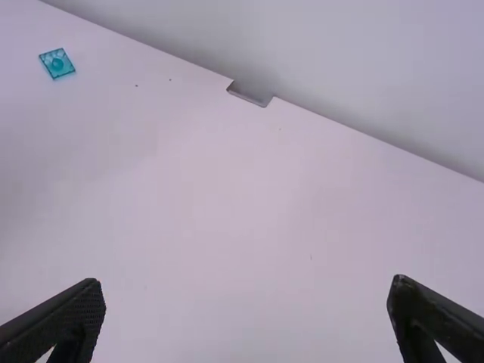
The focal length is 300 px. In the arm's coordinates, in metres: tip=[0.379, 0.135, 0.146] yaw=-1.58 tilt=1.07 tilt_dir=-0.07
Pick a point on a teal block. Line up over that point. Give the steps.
Teal block: at (57, 64)
Where the gripper would land: (223, 355)
Error right in the picture: about -0.242 m
Error up in the picture: about 0.342 m
Picture right, in the arm's axes = (cos(yaw), sin(yaw)) = (cos(-1.58), sin(-1.58)) = (-0.009, -1.000)
Picture up, in the arm's axes = (-sin(yaw), cos(yaw)) = (1.000, -0.009)
Move = error right * picture right + error up * picture up = -0.242 * (-0.009, -1.000) + 0.342 * (1.000, -0.009) = (0.344, 0.239) m
Goal = tip + move = (0.379, 0.135) + (0.344, 0.239) = (0.723, 0.374) m
Length of the move = sqrt(0.344^2 + 0.239^2) = 0.419 m
Lined up before the move (within 0.02 m)? 0.419 >= 0.02, so no
